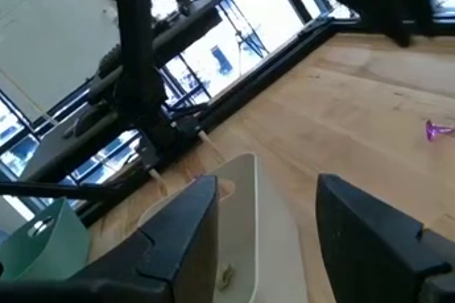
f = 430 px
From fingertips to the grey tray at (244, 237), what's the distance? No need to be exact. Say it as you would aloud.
Thirty-three centimetres.
